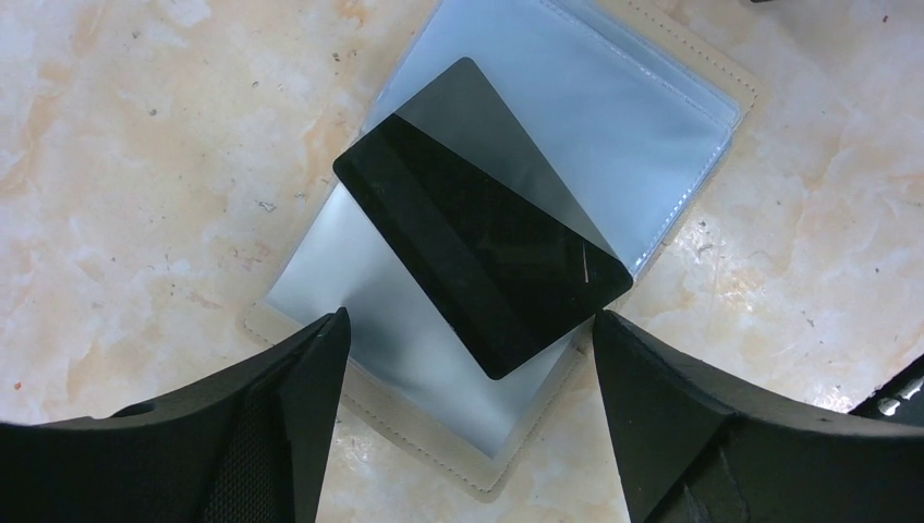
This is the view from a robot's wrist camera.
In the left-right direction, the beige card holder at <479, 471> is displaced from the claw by 0.4cm to the right.
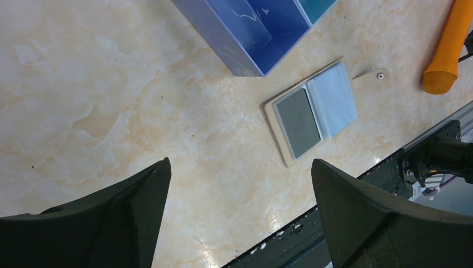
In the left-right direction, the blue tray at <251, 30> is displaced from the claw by 1.3cm to the right.
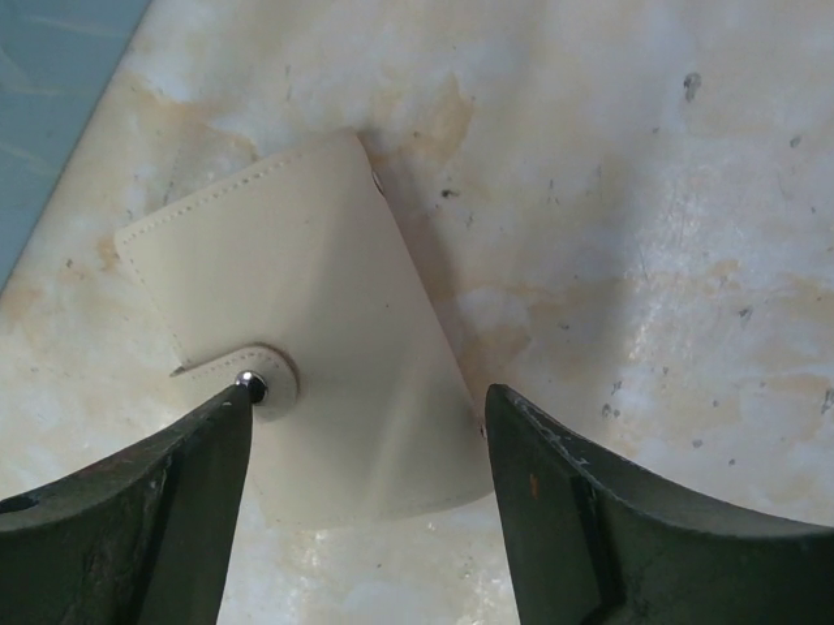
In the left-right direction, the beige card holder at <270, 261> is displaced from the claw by 2.7cm to the left.
